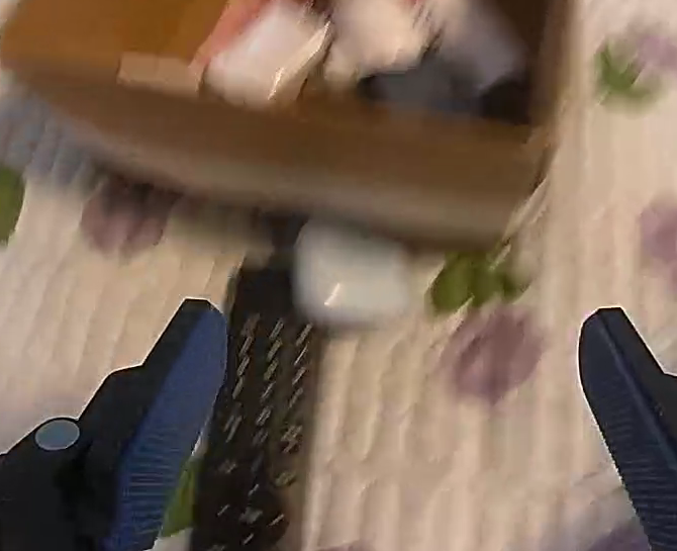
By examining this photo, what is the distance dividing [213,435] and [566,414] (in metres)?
0.142

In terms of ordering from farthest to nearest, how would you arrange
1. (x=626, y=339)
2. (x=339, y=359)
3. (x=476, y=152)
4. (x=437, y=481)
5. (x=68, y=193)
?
(x=68, y=193)
(x=339, y=359)
(x=437, y=481)
(x=476, y=152)
(x=626, y=339)

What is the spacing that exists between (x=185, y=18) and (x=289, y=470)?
0.257m

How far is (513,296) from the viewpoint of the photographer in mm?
264

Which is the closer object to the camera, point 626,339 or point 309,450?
point 626,339

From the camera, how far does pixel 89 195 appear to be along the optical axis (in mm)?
304

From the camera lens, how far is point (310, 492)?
0.795 feet

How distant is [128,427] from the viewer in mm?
83

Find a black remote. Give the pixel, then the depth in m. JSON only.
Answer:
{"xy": [265, 441], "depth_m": 0.250}

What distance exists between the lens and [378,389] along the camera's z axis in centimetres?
26.2

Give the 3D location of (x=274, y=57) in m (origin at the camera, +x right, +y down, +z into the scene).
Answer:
(-0.032, -0.104, 0.288)

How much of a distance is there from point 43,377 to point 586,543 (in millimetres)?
240

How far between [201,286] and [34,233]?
0.097 m

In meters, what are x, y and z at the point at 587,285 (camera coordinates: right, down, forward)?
(0.106, 0.007, 0.255)

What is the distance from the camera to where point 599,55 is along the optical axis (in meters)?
0.301

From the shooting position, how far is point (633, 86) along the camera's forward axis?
0.949 feet

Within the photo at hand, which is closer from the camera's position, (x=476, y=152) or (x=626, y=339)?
(x=626, y=339)

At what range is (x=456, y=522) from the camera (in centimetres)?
23.3
